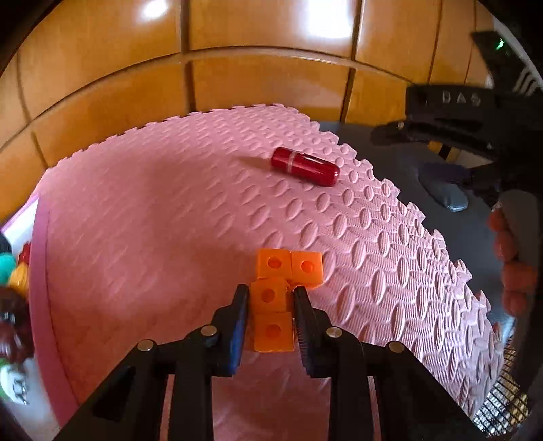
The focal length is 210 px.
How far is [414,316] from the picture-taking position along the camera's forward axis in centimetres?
12.0

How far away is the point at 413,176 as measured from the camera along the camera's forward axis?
0.311 meters

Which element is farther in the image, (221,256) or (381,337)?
(221,256)

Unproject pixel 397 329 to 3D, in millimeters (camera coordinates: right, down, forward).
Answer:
(88, 64, 114)

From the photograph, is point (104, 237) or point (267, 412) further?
point (104, 237)

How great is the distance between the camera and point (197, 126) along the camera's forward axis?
0.296m

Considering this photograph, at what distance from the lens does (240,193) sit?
0.632ft

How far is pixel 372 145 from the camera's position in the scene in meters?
0.357

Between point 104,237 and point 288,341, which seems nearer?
point 288,341

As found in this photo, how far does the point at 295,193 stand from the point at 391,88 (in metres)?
0.577

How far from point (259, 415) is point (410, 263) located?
163 mm

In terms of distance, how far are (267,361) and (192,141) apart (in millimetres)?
279

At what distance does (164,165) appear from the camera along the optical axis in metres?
0.219

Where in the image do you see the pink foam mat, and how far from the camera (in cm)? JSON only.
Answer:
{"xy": [170, 221], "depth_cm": 16.5}

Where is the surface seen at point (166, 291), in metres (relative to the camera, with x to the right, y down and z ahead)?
(-0.070, 0.037, 0.125)

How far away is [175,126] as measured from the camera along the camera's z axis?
0.300 metres

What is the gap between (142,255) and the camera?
0.463 feet

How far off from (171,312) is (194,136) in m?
0.256
